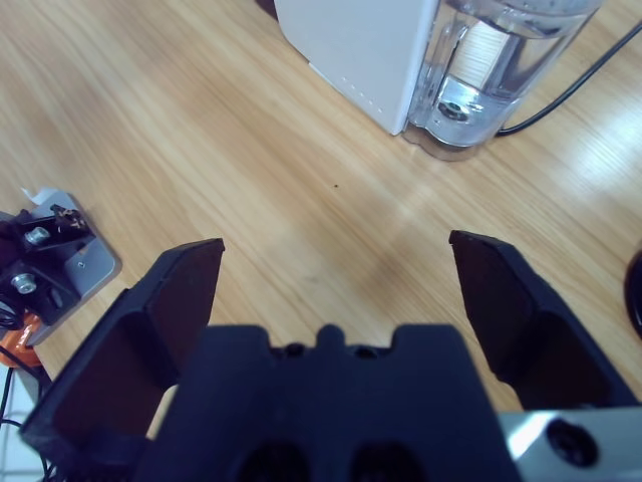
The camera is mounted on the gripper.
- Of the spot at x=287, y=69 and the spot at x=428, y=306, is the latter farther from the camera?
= no
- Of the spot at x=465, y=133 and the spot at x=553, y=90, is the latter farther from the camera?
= yes
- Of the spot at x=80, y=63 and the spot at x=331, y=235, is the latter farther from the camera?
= no
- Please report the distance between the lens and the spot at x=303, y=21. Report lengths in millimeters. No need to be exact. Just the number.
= 269
